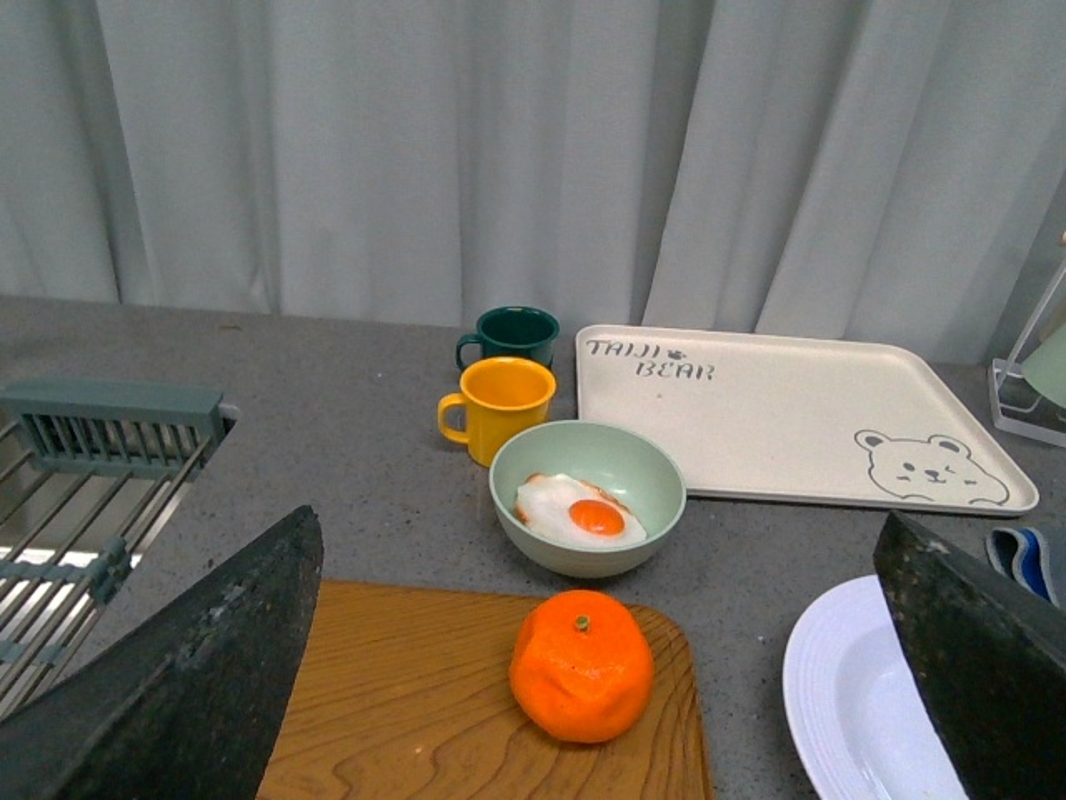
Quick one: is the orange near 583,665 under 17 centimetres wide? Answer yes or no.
yes
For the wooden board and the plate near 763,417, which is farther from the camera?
plate
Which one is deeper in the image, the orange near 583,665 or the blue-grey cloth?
blue-grey cloth
